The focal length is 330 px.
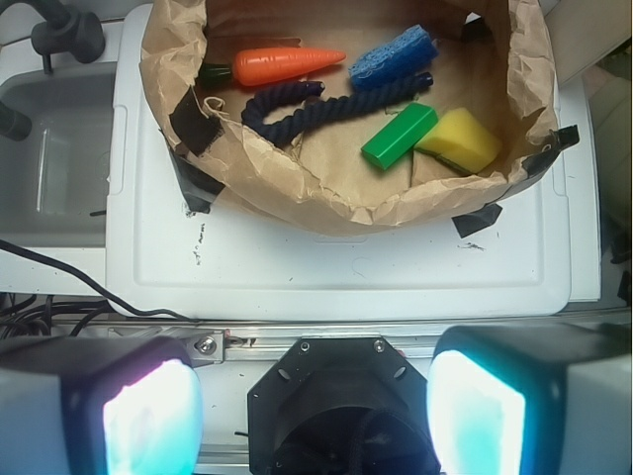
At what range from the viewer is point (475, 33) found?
264 mm

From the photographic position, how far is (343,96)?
0.270 metres

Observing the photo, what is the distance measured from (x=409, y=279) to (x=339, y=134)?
13.9cm

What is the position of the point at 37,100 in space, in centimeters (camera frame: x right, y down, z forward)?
(-25.7, -13.8, 29.3)

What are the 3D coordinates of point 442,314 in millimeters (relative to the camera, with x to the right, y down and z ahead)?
(120, 61, 273)

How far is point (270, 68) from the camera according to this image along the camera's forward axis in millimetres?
262

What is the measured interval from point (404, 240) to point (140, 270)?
22.7 centimetres

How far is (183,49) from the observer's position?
0.171m

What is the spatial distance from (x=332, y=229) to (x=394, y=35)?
0.222m

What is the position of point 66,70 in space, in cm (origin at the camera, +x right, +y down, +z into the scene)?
(-22.5, -16.5, 29.1)

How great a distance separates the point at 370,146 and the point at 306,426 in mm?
211

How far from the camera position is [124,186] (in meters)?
0.282

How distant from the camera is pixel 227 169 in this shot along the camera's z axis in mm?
172

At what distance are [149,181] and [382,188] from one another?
20.2 centimetres

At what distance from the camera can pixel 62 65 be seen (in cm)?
29.1

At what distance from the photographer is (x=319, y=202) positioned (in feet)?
0.506

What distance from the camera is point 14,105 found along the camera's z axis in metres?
0.293

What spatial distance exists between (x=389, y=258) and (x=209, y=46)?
0.242 meters
